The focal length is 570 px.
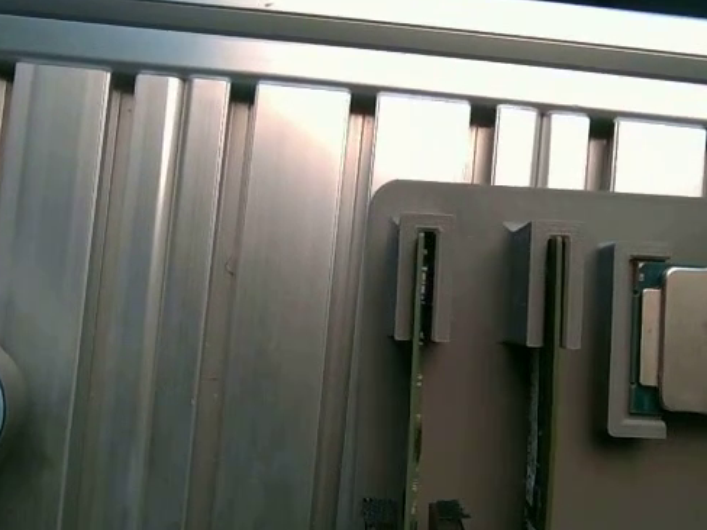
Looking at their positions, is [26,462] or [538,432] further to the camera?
[26,462]

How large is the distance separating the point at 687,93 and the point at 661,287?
0.07 metres

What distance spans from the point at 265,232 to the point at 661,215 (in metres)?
0.13

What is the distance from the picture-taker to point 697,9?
1071mm

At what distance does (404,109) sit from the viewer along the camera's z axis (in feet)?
0.63

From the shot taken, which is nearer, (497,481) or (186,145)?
(497,481)

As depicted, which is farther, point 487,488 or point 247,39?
point 247,39

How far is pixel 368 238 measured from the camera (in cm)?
18.3

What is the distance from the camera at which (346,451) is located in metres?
0.18

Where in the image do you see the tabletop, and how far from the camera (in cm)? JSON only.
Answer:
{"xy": [284, 306], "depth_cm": 18.6}

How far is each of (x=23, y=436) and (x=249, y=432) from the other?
7.3 cm

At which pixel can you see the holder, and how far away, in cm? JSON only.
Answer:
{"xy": [678, 523], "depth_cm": 16.8}

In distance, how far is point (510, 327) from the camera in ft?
0.56

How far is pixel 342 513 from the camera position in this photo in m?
0.18

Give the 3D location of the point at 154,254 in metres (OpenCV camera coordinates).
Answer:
(-0.065, -0.003, 0.190)

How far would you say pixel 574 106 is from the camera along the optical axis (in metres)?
0.19

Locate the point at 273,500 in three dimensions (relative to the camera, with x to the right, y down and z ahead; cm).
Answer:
(-2.6, 7.6, 18.1)

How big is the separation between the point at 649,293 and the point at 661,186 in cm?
4.4

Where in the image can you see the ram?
[417,422]

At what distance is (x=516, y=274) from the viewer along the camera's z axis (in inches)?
6.65
